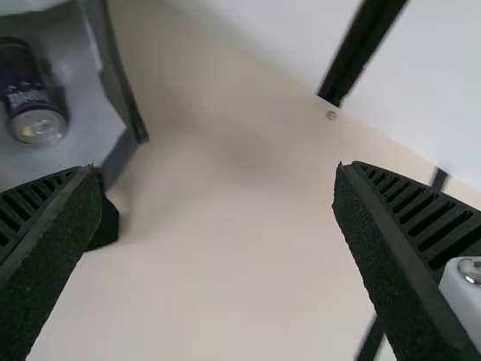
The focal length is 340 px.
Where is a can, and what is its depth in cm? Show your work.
Position in the image: (37, 123)
Edges: (2, 102), (43, 82)
Apparent span = sqrt((43 - 2)**2 + (102 - 82)**2) = 46 px
Physical span ~ 4.8 cm
Distance = focal length * physical span / apparent span = 340 * 4.8 / 46 = 35.5 cm
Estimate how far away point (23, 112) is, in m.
0.347
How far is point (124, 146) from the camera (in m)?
0.323
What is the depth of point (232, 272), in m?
0.378
